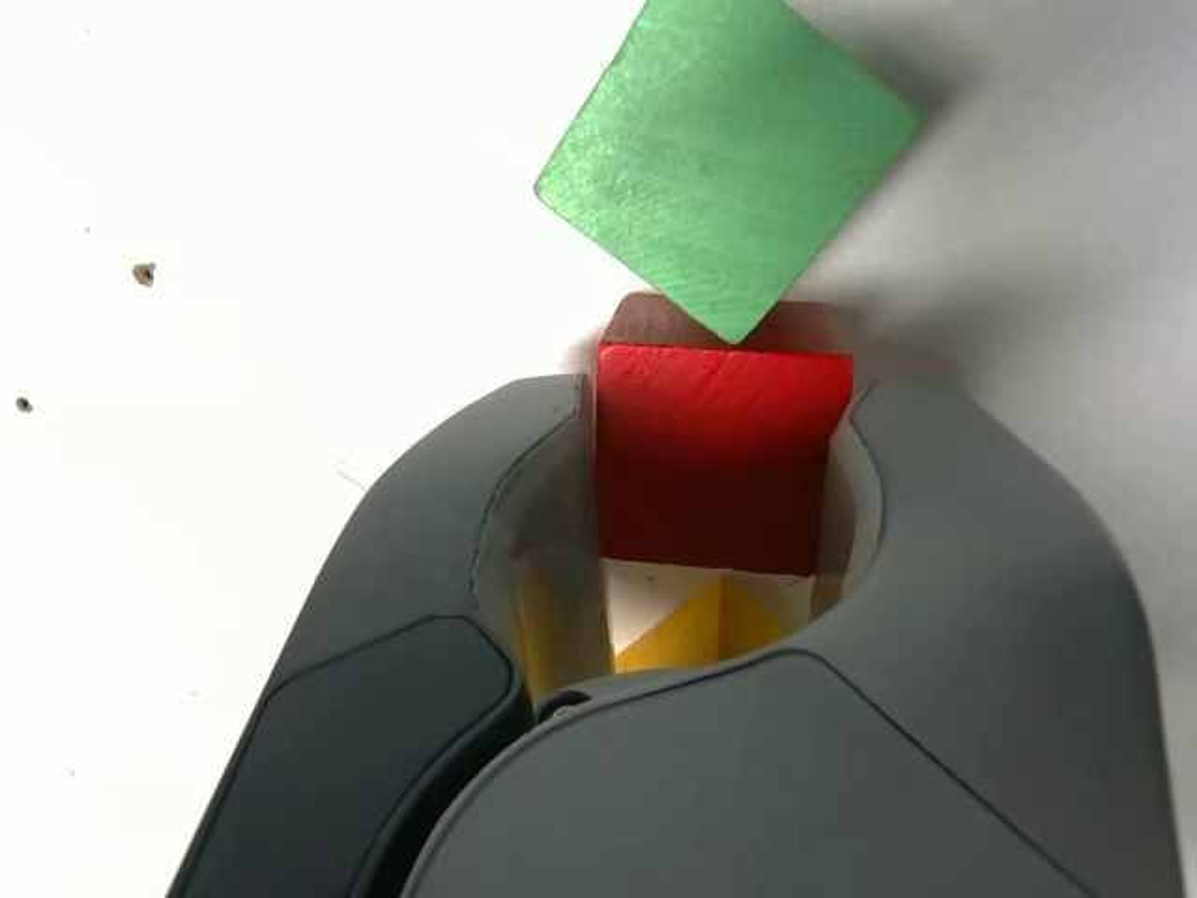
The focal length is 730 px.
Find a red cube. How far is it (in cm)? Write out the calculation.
Location: (721, 451)
Opposite edges: (714, 566), (726, 342)
Size in pixels = √((726 − 714)² + (566 − 342)²) = 224 px
Actual size ≈ 3.8 cm
Depth = focal length × actual size / size in pixels = 730 × 3.8 / 224 = 12.4 cm
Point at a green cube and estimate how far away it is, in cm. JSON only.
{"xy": [721, 158], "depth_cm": 10.7}
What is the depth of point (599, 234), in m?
0.113
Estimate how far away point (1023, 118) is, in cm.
12.8
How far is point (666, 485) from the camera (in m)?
0.120
